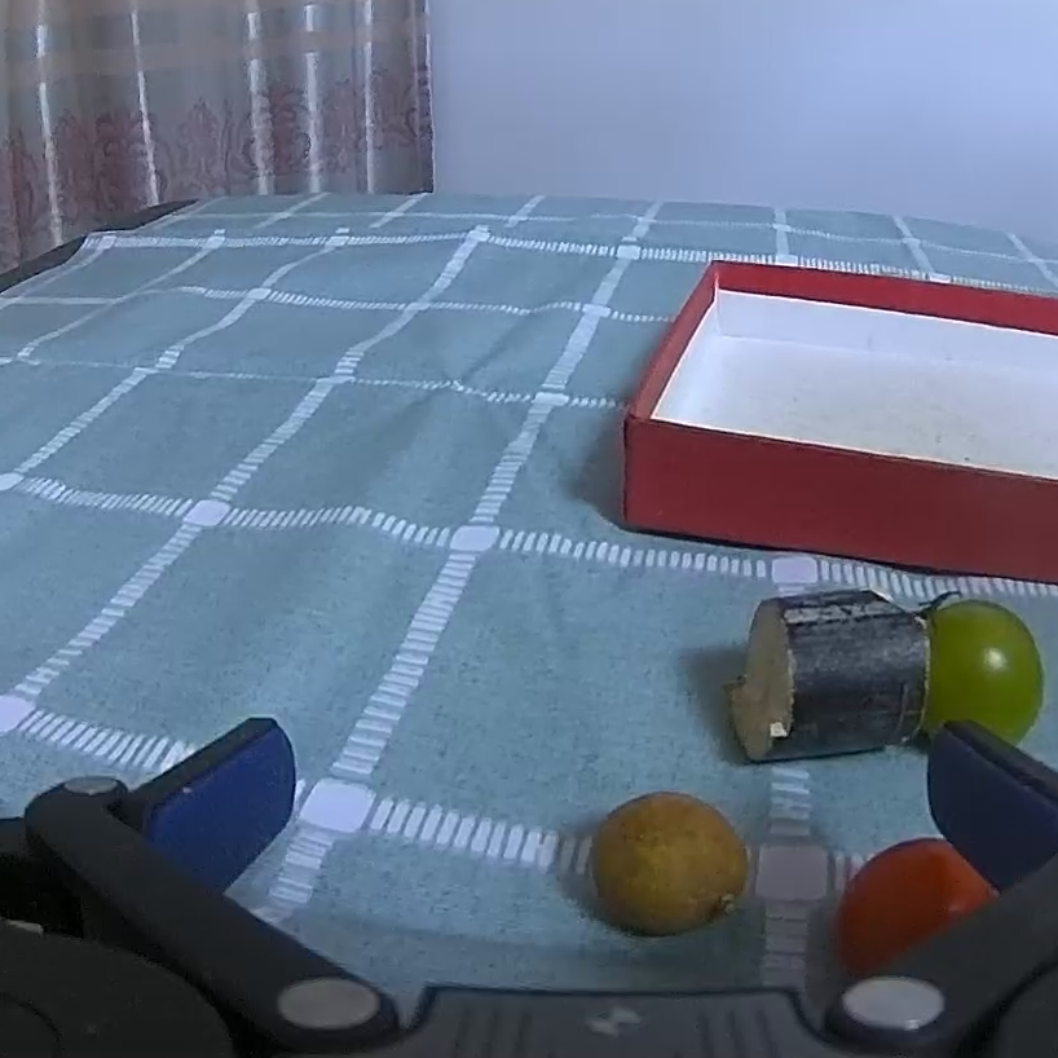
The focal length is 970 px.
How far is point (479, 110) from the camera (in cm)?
129.0
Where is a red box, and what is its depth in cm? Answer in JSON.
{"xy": [894, 419], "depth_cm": 34.9}
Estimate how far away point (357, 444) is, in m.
0.324
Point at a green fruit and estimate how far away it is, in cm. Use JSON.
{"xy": [979, 647], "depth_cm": 19.0}
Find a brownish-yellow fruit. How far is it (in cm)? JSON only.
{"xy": [664, 858], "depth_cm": 15.4}
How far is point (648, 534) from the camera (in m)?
0.276
